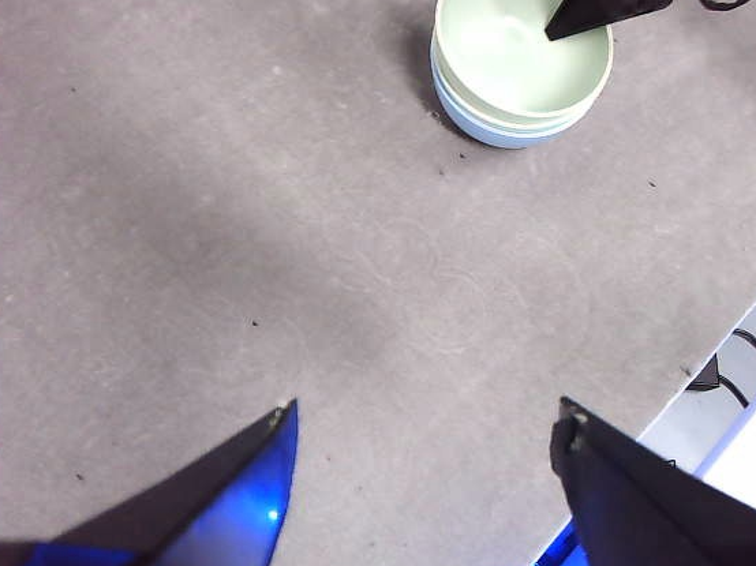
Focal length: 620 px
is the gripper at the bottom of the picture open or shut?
it's open, with a wide gap in the middle.
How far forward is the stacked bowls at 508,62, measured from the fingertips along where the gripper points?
43.3 centimeters from the fingertips.
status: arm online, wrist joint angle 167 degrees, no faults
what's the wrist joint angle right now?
the wrist joint angle is 167 degrees.
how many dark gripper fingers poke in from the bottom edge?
two fingers
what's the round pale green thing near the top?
it's a bowl, sitting on top of a stack.
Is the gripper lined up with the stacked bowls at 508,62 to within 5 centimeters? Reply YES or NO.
NO.
